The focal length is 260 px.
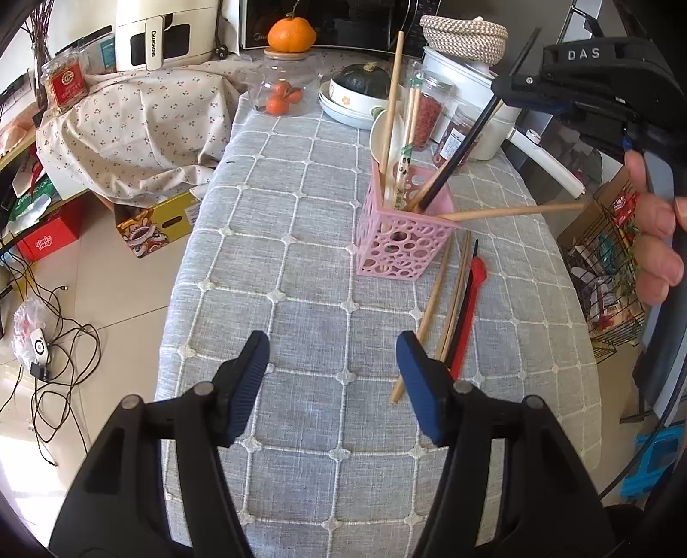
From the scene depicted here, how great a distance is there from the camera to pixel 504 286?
301 millimetres

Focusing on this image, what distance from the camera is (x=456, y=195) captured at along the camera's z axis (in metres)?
0.382

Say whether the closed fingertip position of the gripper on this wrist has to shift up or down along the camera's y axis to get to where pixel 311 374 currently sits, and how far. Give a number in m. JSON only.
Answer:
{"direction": "down", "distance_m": 0.056}

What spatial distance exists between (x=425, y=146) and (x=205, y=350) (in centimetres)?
46.8

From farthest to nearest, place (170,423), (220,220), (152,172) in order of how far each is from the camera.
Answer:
(152,172) → (220,220) → (170,423)

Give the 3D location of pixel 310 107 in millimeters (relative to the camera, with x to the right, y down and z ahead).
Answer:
(-42, -320, 449)

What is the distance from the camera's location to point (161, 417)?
0.063m

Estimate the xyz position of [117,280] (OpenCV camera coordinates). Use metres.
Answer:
(-0.564, 0.027, 0.528)

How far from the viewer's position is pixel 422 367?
0.284ft

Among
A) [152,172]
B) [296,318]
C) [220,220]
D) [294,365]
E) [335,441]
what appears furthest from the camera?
[152,172]

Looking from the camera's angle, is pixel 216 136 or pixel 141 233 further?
pixel 141 233

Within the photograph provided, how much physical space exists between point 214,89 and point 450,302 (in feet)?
1.796

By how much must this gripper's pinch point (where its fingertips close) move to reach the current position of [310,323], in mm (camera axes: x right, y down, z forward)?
(-19, 15, 110)

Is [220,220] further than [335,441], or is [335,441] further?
[220,220]

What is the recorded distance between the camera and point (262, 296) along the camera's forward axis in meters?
0.247

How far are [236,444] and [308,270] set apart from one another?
18.1cm

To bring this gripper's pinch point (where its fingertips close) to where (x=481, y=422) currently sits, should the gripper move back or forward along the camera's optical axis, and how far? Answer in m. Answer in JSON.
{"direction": "back", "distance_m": 0.073}

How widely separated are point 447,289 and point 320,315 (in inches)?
5.89

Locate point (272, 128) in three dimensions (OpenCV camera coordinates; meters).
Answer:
(-0.100, -0.240, 0.394)

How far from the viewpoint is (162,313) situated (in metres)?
0.517

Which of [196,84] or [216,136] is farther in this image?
[216,136]

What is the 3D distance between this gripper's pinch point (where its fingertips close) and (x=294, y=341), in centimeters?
10.9

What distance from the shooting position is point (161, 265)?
1.891 ft

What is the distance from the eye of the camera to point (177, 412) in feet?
0.202

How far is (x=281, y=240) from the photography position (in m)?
0.285

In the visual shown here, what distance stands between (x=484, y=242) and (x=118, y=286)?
0.804 metres

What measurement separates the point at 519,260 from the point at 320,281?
308 millimetres
